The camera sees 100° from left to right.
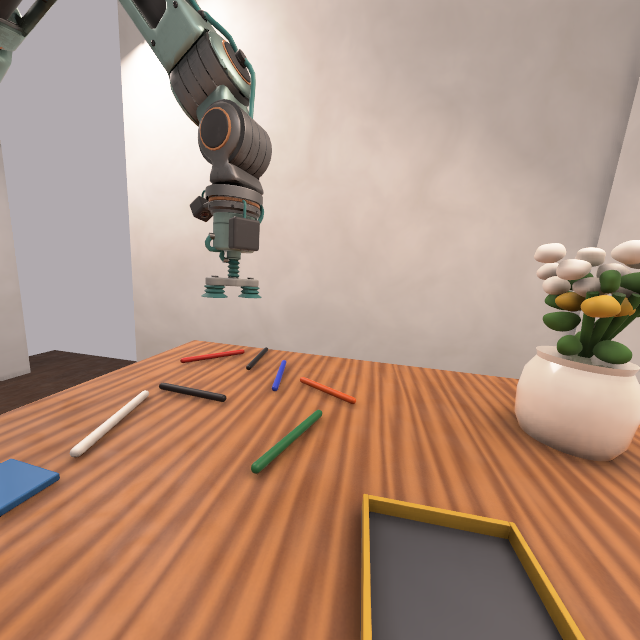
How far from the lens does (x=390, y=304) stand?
152.8cm

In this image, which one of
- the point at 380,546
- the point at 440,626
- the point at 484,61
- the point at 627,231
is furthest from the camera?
the point at 484,61

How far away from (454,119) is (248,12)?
3.993 ft

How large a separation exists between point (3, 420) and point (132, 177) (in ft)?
5.961

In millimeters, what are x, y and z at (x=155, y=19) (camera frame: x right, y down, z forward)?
(-187, -342, 302)

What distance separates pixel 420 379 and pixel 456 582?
424 mm

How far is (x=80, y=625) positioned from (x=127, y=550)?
0.144 feet

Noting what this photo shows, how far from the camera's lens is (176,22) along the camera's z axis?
0.947ft

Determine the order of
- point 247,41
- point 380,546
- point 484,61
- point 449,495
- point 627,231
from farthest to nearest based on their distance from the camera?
point 247,41, point 484,61, point 627,231, point 449,495, point 380,546

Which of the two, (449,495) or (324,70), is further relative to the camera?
(324,70)

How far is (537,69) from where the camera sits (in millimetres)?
1243

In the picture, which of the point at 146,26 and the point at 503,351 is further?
the point at 503,351

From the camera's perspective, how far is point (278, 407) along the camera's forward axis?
16.93 inches

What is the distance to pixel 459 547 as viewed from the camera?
219 millimetres

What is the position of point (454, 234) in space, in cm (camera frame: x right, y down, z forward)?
(71.6, -45.5, 141.5)

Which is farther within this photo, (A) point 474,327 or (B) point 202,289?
(B) point 202,289

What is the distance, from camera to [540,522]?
25.5 cm

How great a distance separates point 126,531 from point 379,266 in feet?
4.782

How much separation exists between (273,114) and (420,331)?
1459 mm

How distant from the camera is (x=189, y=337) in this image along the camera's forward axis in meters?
1.774

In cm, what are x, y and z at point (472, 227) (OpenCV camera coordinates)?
(80.1, -48.6, 139.6)

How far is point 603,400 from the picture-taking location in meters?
0.333

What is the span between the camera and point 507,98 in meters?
1.280
